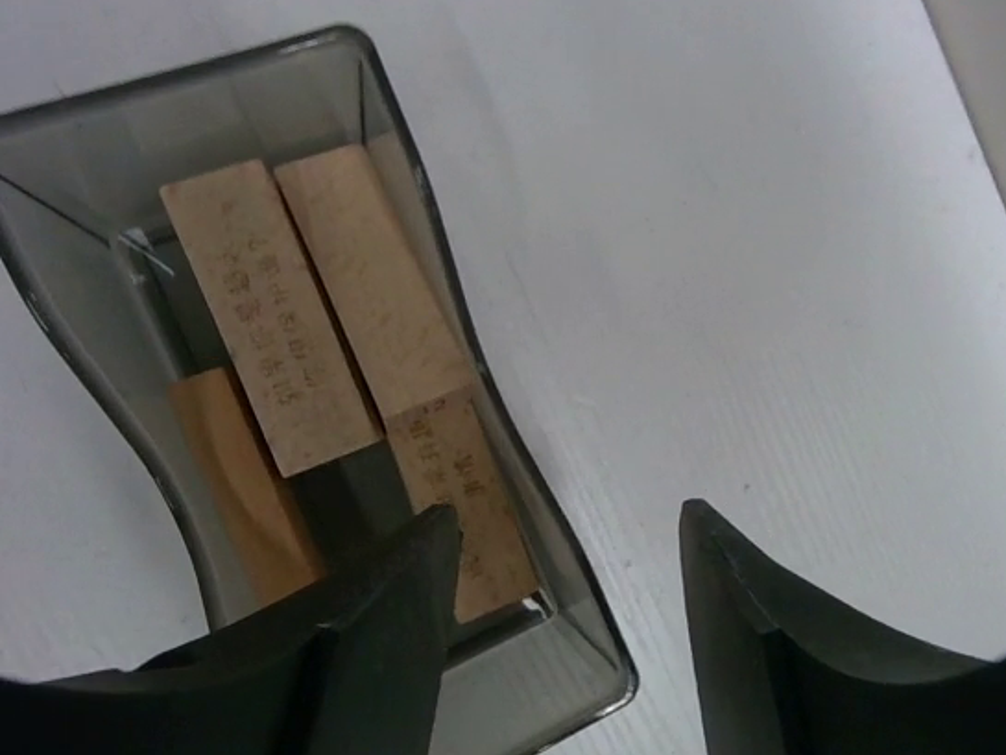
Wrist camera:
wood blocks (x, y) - (x=259, y=318)
